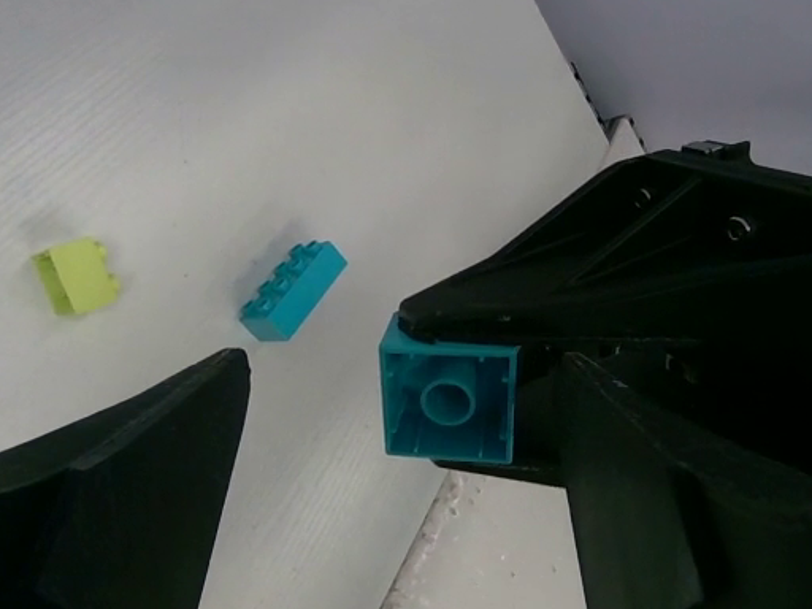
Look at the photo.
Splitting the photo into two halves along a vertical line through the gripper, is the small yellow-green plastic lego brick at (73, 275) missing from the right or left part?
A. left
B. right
B
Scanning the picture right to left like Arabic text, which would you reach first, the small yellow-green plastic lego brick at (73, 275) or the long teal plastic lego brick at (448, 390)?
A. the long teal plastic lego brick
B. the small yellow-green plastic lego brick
A
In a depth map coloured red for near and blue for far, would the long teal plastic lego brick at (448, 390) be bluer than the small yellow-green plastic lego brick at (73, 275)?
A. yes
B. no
B
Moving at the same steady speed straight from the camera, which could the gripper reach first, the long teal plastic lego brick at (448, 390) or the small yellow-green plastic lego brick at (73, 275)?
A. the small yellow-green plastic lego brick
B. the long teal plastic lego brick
B
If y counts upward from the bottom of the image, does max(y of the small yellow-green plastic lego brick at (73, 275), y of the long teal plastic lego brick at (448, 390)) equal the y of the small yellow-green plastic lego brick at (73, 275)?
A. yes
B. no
A
